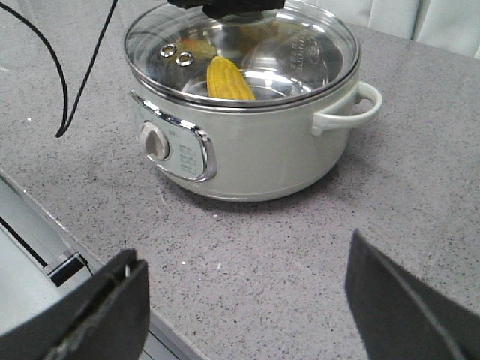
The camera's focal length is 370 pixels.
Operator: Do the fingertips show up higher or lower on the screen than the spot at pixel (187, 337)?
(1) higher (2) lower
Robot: 1
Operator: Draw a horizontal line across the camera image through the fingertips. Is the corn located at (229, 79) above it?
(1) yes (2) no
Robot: 1
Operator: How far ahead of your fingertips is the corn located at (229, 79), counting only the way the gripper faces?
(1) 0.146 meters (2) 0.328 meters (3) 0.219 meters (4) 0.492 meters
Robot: 2
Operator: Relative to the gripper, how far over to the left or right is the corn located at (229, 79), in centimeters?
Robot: 1.4 centimeters to the left
